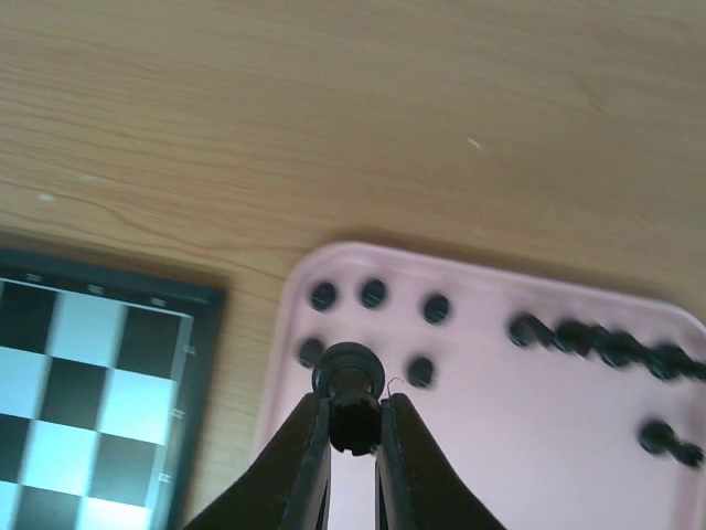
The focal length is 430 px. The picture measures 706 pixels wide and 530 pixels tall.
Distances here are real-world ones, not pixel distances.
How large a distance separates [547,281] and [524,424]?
0.075 m

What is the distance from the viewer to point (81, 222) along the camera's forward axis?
0.751ft

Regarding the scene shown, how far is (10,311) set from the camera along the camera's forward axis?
210 mm

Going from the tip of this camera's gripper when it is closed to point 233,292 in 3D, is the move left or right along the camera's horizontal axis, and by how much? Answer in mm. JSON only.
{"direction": "left", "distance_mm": 64}

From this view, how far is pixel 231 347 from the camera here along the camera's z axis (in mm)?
226

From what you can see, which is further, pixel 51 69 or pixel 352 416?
pixel 51 69

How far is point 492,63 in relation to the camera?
23.2cm

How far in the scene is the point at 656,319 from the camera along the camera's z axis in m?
0.221

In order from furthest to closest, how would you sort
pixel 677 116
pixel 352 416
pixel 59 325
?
1. pixel 677 116
2. pixel 59 325
3. pixel 352 416

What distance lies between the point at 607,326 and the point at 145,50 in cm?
28.7

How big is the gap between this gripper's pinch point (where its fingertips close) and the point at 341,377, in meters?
0.010

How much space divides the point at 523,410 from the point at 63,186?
270 millimetres

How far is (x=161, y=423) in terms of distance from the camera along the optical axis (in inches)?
8.22

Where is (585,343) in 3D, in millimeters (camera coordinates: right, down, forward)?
(115, 40, 214)

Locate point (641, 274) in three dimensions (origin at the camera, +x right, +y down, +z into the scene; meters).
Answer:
(0.153, 0.005, 0.228)

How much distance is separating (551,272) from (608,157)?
0.070 meters

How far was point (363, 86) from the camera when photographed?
232 millimetres

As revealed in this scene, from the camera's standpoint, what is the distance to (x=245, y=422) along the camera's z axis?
22.5 cm

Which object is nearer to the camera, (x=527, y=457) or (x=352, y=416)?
(x=352, y=416)

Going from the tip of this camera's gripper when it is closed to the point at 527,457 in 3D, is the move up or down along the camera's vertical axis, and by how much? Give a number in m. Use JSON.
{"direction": "down", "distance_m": 0.066}

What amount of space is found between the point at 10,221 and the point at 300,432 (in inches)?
9.46

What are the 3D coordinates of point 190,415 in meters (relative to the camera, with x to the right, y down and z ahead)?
(-0.080, 0.074, 0.210)

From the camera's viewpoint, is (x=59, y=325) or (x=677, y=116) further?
(x=677, y=116)

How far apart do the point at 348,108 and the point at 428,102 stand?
43 mm

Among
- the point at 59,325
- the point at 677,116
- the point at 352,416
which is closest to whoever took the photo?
the point at 352,416

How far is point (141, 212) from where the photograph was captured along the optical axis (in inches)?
9.02

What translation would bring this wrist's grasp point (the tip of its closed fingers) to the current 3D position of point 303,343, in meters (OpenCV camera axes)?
(-0.026, 0.007, 0.125)
